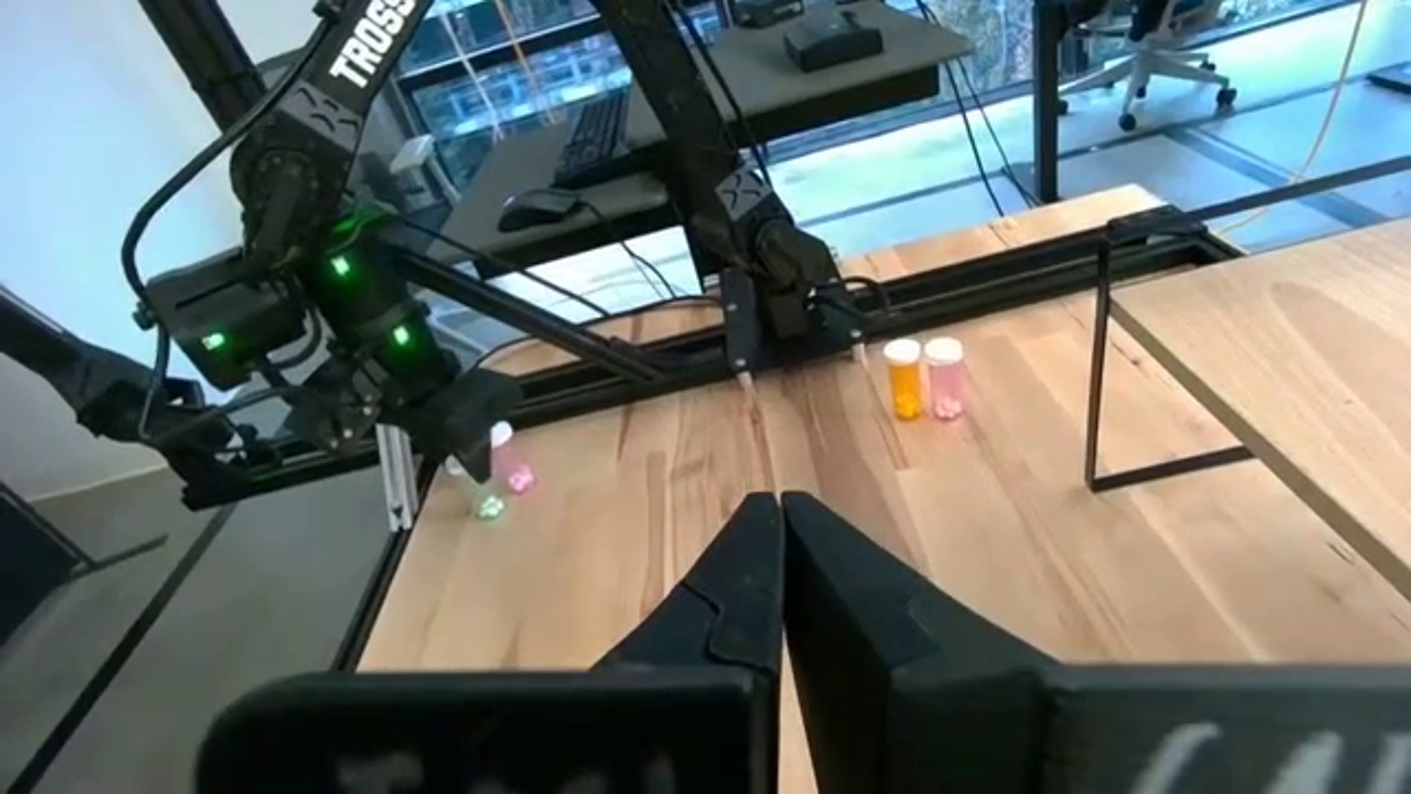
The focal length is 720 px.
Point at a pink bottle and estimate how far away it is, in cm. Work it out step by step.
Position in the image: (942, 349)
Endpoints: (942, 337), (950, 416)
Size in the image = √((950 - 942)² + (416 - 337)²) = 79 px
Actual size ≈ 6.2 cm
Distance = focal length × actual size / size in the image = 720 × 6.2 / 79 = 56.5 cm
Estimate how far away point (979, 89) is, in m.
3.286
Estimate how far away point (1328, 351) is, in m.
0.304
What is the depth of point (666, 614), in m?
0.067
